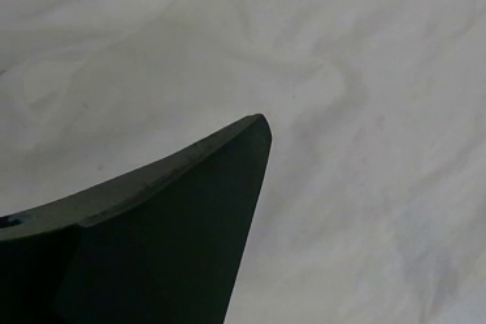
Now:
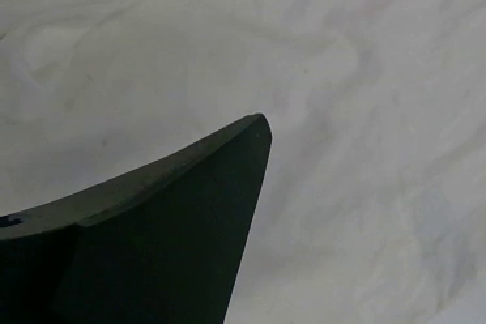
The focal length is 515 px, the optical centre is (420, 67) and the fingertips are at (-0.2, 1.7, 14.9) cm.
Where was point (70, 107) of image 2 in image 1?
[67, 134]
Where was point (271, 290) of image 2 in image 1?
[259, 306]
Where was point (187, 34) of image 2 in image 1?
[179, 63]
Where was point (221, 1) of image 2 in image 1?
[212, 31]
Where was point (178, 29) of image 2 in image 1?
[170, 58]
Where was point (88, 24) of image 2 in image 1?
[83, 57]
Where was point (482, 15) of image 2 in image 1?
[465, 39]
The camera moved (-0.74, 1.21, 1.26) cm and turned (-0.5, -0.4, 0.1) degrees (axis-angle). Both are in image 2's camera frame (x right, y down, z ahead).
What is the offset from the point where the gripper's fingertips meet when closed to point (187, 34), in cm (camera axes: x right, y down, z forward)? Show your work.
Match in image 1: (179, 63)
Lens distortion: small
Without the rotation = (179, 63) rotated by (0.5, 0.4, -0.1) degrees = (183, 59)
Parallax in y = 59 - 34 = 25 px
Pixels from centre = 59 - 67 = -8 px
Depth = (focal length * move down - pixels from centre * move ahead) / parallax = (515 * 1.21 - (-8) * 1.26) / 25 = (623.15 - (-10.08)) / 25 = 633.23 / 25 = 25.3 cm
Right of the camera ≈ -11.6 cm
Down from the camera ≈ -1.6 cm
Offset = (right, down, depth) - fingertips = (-11.6, -1.6, 25.3) - (-0.2, 1.7, 14.9) = (-11.4, -3.3, 10.4) cm
Would the fingertips close on that exact spot? no
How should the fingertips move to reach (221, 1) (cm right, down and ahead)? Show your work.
Match in image 1: (212, 31)
Lens distortion: small
Without the rotation = (212, 31) rotated by (0.5, 0.4, -0.1) degrees = (216, 27)
Parallax in y = 27 - 1 = 26 px
Pixels from centre = 27 - 67 = -40 px
Depth = (focal length * move down - pixels from centre * move ahead) / parallax = (515 * 1.21 - (-40) * 1.26) / 26 = (623.15 - (-50.4)) / 26 = 673.55 / 26 = 25.9 cm
Right of the camera = (x - centre x) * depth / focal length = (221 - 420) * 25.9 / 515 = -10.0 cm
Down from the camera = (y - centre y) * depth / focal length = (1 - 67) * 25.9 / 515 = -3.3 cm
Offset = (right, down, depth) - fingertips = (-10.0, -3.3, 25.9) - (-0.2, 1.7, 14.9) = (-9.8, -5.0, 11.0) cm
Would the fingertips close on that exact spot? no
